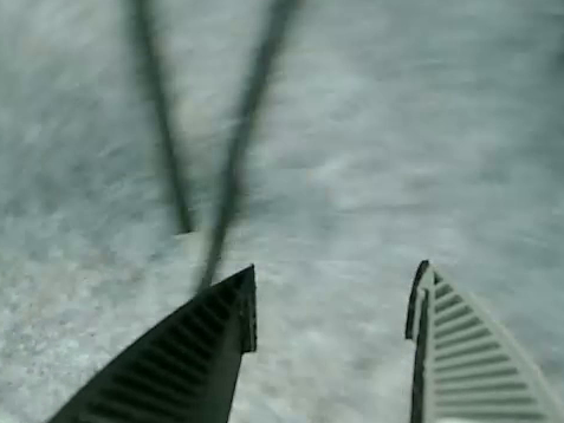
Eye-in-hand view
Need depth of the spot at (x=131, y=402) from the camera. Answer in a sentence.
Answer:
The range from the camera to the spot at (x=131, y=402) is 8.7 cm.
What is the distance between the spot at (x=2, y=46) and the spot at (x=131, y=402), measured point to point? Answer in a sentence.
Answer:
Taking depth into account, the spot at (x=2, y=46) and the spot at (x=131, y=402) are 9.7 cm apart.
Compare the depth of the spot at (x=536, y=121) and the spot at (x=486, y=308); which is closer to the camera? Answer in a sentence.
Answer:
Of the spot at (x=486, y=308) and the spot at (x=536, y=121), the one nearer the lens is the spot at (x=536, y=121).
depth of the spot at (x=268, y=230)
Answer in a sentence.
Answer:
From the look of it, the spot at (x=268, y=230) is 15.0 cm from the camera.
